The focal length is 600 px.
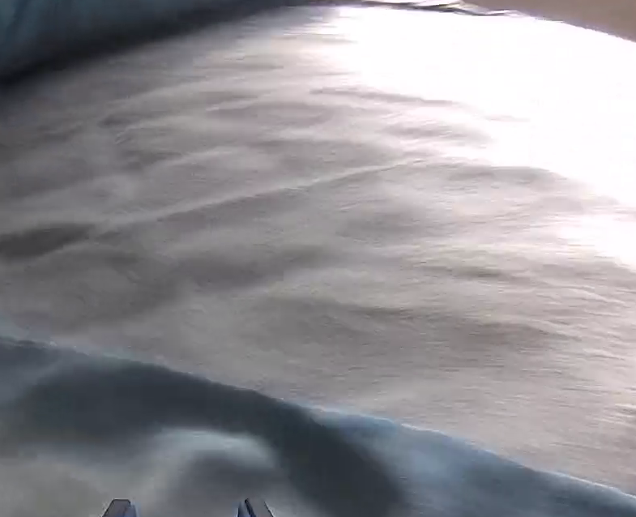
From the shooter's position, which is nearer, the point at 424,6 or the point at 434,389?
the point at 434,389

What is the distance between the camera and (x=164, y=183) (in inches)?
15.62

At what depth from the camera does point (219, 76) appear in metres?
0.624

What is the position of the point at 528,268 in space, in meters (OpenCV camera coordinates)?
(0.115, 0.002, 0.317)

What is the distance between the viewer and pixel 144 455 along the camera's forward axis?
19.8 cm

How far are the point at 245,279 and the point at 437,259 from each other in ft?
0.337

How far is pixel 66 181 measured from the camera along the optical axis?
40.4 centimetres

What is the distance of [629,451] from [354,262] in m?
0.164

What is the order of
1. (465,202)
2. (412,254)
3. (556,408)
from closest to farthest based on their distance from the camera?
(556,408) < (412,254) < (465,202)

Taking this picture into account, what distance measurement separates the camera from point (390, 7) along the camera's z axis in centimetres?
105.9

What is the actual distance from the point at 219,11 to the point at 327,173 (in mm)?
695

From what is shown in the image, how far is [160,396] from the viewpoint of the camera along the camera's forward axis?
224 mm

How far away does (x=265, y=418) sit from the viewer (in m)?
0.217

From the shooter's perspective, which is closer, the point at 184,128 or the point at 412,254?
the point at 412,254

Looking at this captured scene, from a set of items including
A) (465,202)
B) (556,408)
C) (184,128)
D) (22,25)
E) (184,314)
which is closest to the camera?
(556,408)

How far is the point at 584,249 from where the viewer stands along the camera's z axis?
0.339 m

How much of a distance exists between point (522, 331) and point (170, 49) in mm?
652

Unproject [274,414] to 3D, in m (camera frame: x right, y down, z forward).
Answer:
(-0.016, 0.057, 0.218)

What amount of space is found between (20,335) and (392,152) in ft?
0.955

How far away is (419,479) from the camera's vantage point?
0.639ft

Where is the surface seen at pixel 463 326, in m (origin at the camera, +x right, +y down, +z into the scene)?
(0.067, 0.029, 0.271)

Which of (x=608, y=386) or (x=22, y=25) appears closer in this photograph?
(x=608, y=386)

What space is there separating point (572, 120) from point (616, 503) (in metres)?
0.445
